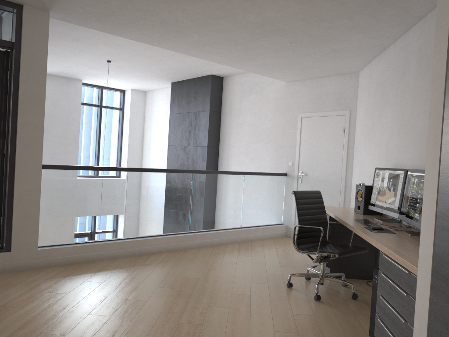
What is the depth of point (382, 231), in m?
3.297
